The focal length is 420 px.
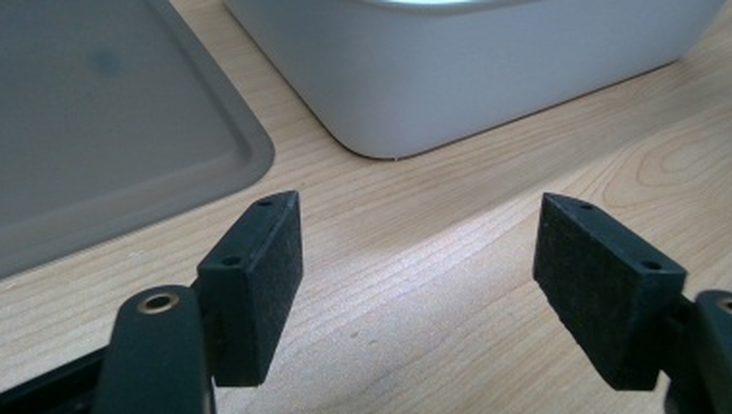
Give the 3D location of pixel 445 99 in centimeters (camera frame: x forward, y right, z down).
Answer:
(18.5, 3.6, -4.8)

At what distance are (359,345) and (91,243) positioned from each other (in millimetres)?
106

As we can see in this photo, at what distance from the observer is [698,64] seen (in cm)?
30.2

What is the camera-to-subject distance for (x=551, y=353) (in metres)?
0.141

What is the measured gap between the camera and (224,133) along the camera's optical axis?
0.665 ft

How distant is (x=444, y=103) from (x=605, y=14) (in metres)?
0.099

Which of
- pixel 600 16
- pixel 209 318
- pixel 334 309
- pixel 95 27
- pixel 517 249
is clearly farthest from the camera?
pixel 95 27

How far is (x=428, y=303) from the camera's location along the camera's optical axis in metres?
0.151

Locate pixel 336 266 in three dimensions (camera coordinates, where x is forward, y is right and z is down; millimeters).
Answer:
(158, -11, 22)

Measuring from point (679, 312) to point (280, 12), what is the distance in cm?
19.1

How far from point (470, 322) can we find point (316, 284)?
57mm

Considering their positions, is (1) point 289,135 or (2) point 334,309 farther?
(1) point 289,135

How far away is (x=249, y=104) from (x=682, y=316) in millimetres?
206

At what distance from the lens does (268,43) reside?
230 mm

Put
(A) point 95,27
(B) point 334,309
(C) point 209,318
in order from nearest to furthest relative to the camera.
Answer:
(C) point 209,318
(B) point 334,309
(A) point 95,27

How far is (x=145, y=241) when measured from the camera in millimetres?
160

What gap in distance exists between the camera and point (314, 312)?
14.6cm

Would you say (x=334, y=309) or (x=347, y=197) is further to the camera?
(x=347, y=197)

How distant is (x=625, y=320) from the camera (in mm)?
68

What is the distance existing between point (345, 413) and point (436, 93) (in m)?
0.129

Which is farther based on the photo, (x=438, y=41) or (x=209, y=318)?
(x=438, y=41)

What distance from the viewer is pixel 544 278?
0.098 m

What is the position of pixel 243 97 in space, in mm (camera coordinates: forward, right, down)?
(226, -66, -59)
